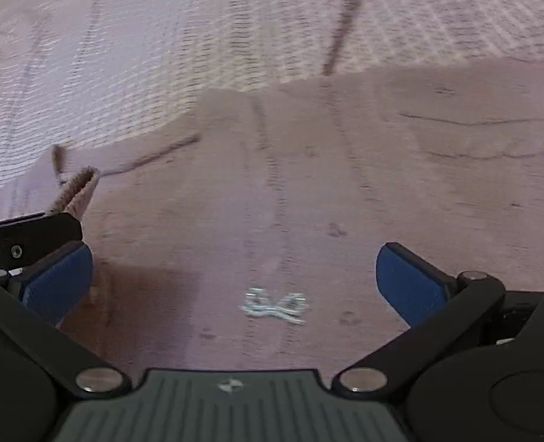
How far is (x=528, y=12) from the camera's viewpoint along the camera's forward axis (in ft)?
0.782

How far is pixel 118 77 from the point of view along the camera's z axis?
40.3cm

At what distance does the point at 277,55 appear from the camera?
0.318 meters

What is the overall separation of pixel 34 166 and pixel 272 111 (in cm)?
24.0

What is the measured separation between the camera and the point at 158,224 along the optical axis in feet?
0.947

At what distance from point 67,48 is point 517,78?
1.670ft

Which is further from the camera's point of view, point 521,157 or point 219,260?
point 219,260

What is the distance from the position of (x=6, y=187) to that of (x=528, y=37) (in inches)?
17.95

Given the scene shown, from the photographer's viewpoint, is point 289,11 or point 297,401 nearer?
point 297,401

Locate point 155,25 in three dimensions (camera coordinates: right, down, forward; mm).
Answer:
(-121, -203, 424)

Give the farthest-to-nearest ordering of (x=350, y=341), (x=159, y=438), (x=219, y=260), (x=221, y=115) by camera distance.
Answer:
1. (x=221, y=115)
2. (x=219, y=260)
3. (x=350, y=341)
4. (x=159, y=438)

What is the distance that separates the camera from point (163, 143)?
1.061 feet

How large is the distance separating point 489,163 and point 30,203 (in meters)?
0.358

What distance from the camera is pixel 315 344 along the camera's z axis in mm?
208

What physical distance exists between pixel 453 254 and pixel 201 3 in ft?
1.154

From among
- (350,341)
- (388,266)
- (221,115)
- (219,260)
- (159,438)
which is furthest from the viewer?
(221,115)

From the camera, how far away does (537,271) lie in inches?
6.92

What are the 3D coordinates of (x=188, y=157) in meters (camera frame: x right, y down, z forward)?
(-0.059, -0.044, 0.307)

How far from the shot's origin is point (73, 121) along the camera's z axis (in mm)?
399

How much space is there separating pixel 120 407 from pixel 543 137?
0.754ft

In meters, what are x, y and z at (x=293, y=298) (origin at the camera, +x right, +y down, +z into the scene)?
(0.011, 0.040, 0.225)

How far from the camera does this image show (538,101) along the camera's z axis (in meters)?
0.211

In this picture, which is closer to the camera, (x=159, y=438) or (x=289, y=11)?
(x=159, y=438)
